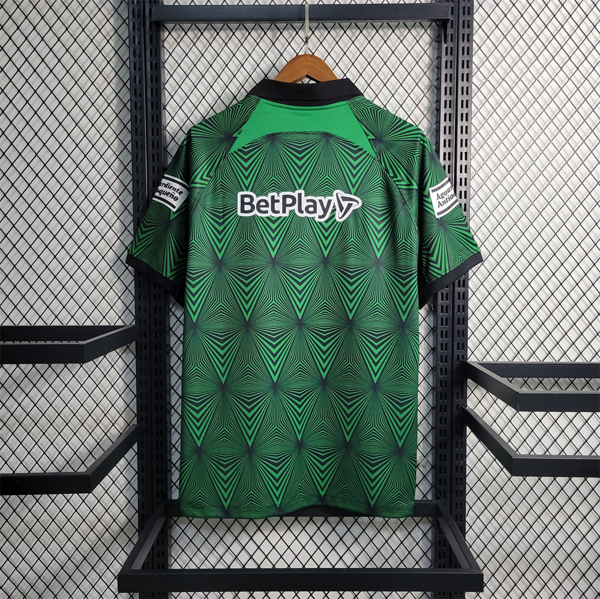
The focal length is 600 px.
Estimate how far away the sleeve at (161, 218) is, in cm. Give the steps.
Endpoints: (189, 131), (176, 300)
Real span ≈ 31.8 cm
Span in the image = sqrt((189 - 176)^2 + (300 - 131)^2) = 169 px
Depth = focal length * real span / span in the image = 600 * 31.8 / 169 = 112.9 cm
